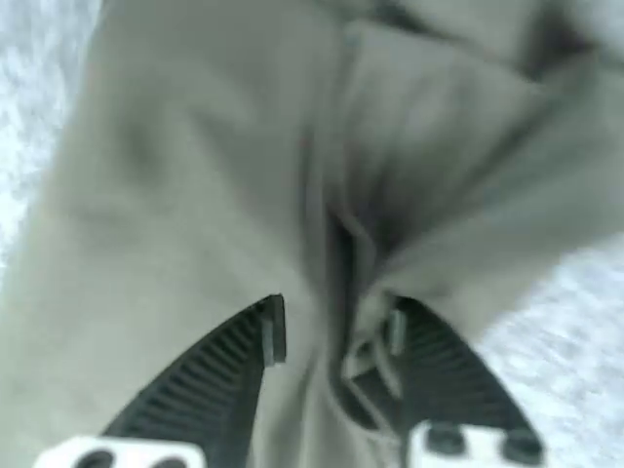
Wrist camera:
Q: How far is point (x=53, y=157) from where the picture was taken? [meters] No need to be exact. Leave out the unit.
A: 0.13
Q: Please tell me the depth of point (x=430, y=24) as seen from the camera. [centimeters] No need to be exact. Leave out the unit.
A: 12
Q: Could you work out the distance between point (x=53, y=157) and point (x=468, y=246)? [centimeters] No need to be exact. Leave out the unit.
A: 13
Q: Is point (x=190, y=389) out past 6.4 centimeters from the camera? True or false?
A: True.
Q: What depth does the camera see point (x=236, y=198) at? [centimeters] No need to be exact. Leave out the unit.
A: 14
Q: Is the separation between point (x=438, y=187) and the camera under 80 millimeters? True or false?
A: False.
